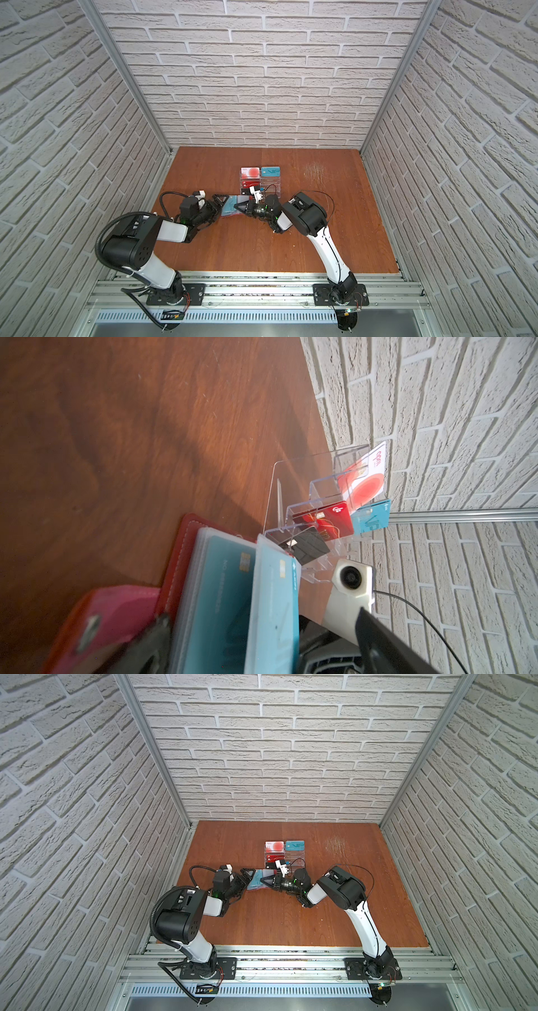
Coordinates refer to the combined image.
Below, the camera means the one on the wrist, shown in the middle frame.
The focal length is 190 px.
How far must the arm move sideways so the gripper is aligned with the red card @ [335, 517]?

Maybe 7.9 cm to the right.

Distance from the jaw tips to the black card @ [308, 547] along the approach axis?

Looks like 10.5 cm.

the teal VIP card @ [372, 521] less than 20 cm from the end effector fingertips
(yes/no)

No.

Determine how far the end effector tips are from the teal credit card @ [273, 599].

Close to 1.1 cm.

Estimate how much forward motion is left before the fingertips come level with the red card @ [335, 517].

Roughly 11.5 cm ahead of the tips.

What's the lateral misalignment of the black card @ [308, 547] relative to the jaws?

My estimate is 5.1 cm to the right.

